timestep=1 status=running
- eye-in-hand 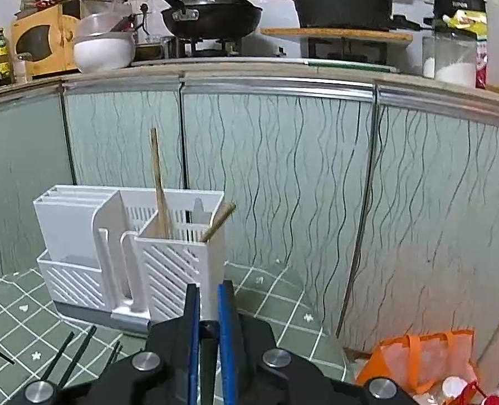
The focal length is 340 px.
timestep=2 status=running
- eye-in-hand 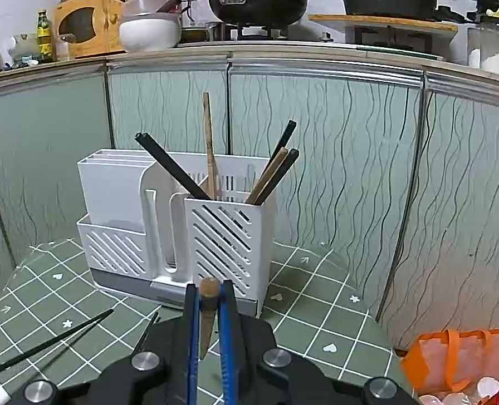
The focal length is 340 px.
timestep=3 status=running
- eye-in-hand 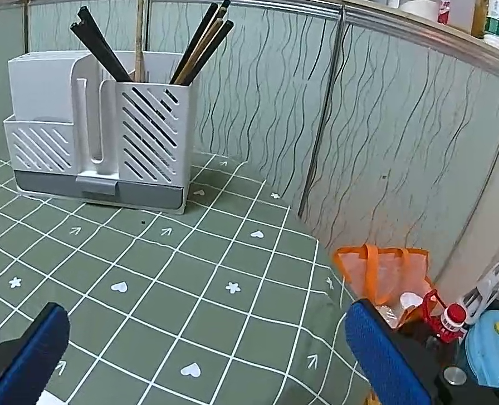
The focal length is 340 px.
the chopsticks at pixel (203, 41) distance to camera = 28 centimetres
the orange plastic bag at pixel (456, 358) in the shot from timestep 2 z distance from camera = 53 centimetres
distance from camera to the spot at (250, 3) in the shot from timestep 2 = 86 centimetres
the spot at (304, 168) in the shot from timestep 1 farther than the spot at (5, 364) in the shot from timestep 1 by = 40 centimetres
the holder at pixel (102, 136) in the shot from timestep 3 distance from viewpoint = 36 centimetres
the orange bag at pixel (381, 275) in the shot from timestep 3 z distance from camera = 70 centimetres
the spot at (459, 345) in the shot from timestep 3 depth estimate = 52 centimetres
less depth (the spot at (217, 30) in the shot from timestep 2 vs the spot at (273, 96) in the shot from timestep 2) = the spot at (273, 96) in the shot from timestep 2
